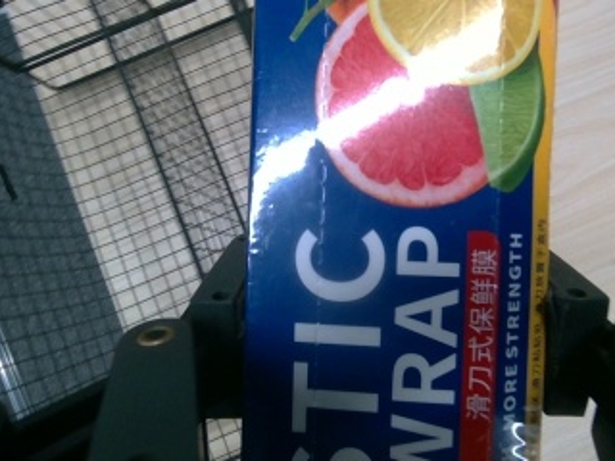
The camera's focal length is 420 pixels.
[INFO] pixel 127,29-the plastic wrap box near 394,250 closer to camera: The plastic wrap box near 394,250
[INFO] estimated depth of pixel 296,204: 2.8 in
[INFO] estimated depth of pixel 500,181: 2.6 in
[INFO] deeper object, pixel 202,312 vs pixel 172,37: Pixel 172,37
